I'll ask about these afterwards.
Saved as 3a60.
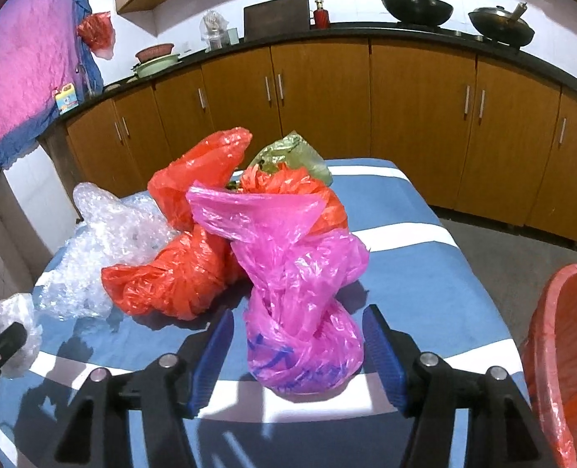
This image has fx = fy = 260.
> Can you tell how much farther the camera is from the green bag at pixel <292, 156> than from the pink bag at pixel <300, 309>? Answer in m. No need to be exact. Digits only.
0.14
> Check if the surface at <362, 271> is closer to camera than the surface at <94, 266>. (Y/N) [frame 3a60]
Y
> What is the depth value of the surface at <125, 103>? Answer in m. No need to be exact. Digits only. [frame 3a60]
0.99
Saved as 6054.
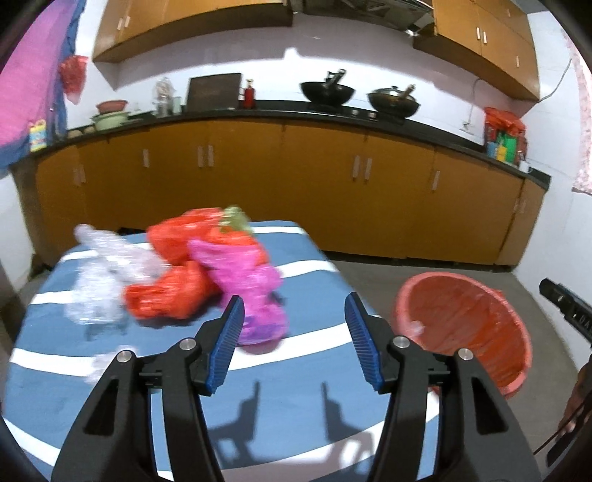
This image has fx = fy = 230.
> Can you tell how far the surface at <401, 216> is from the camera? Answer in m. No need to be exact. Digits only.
1.10
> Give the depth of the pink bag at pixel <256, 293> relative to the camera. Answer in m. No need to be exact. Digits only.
0.22
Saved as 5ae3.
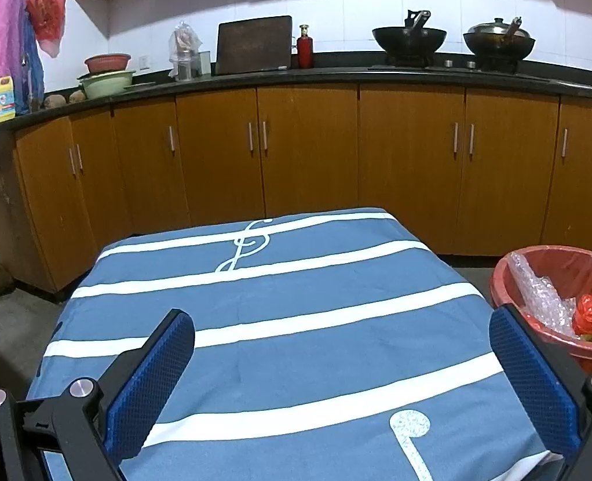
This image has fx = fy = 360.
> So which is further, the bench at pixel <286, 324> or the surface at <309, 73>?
surface at <309, 73>
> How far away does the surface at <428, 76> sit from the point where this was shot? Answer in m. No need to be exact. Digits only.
1.05
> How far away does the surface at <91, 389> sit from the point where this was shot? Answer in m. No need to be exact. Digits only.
0.07
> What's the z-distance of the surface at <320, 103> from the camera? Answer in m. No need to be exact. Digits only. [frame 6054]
1.09
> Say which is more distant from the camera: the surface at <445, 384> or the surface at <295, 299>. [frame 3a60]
surface at <295, 299>
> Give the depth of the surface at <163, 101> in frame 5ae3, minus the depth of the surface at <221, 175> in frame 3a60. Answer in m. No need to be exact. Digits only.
1.22
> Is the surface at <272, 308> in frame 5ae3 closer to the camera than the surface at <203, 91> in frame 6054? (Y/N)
Y
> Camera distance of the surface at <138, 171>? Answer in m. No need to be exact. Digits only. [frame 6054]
1.07
